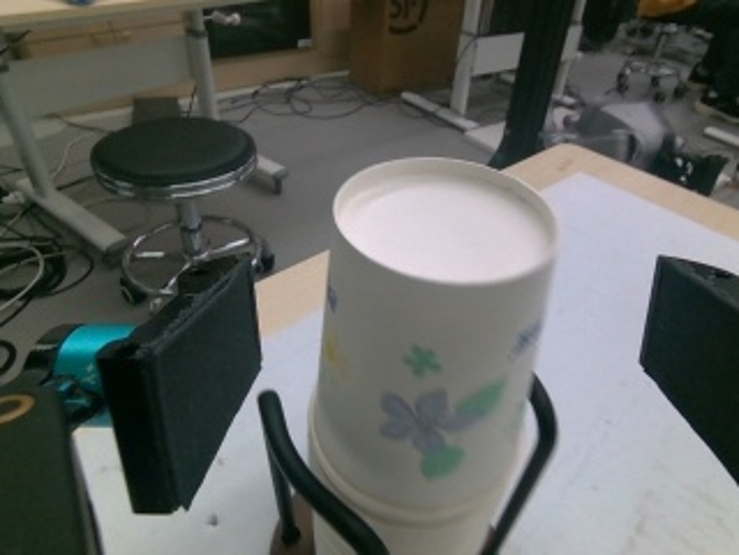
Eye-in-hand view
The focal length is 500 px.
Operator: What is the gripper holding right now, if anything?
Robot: Nothing; its jaws are open.
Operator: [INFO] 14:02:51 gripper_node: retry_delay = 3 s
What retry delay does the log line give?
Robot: The log line gives a retry delay of 3 s.
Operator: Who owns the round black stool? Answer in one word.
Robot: Unknown
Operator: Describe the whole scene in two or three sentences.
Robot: Pale paper cups with a floral pattern are stacked upside down in a dark wire holder on a table with a white surface. Black gripper jaws are open on either side of the stack. Behind it are a round black stool, desks, a cardboard box and loose cables on a grey floor.
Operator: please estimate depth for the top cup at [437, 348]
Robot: 10.8cm
